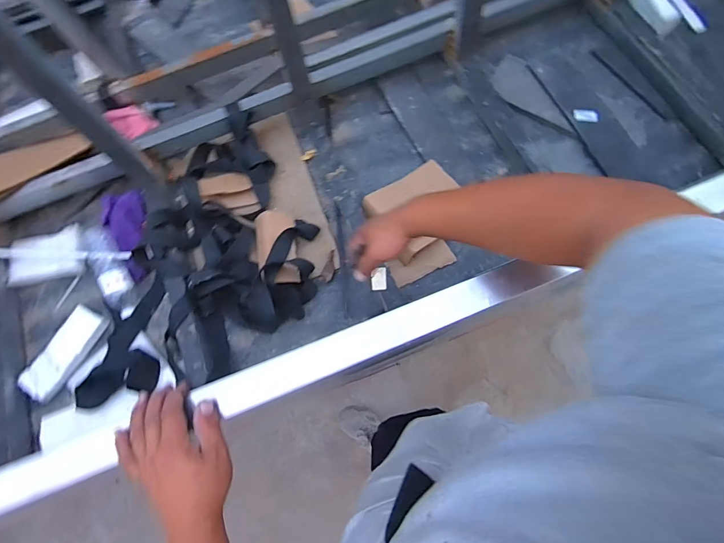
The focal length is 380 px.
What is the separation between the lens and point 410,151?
966 mm

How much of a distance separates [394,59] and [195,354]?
2.797ft

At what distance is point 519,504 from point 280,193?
2.752 feet

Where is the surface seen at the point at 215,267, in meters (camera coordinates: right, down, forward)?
(-0.329, -0.010, 0.844)

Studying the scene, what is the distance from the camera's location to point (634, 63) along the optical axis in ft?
3.179

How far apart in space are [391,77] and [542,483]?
1019 mm

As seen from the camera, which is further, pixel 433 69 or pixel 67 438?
pixel 433 69

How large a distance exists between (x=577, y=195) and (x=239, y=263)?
711 millimetres

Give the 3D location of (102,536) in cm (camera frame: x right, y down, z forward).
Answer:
(-89.3, 91.0, 130.4)

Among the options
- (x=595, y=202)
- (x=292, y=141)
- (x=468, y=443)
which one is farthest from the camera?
(x=292, y=141)

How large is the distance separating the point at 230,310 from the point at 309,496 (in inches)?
34.16

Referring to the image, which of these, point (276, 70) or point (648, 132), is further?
point (276, 70)

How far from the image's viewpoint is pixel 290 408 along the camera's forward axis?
1.448 m

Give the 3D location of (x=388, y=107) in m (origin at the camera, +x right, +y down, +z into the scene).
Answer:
(0.070, -0.434, 0.995)

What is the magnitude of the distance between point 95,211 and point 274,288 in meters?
0.545

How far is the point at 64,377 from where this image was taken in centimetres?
81.9

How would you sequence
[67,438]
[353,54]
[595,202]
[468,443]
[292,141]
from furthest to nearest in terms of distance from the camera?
[292,141], [353,54], [67,438], [468,443], [595,202]

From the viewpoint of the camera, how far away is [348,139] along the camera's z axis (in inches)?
39.09

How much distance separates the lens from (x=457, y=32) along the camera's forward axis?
90.8 cm

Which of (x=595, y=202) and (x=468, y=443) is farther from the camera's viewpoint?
(x=468, y=443)

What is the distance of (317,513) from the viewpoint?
4.385 ft

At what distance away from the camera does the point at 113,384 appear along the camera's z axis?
0.802 metres

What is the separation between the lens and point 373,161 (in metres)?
0.974
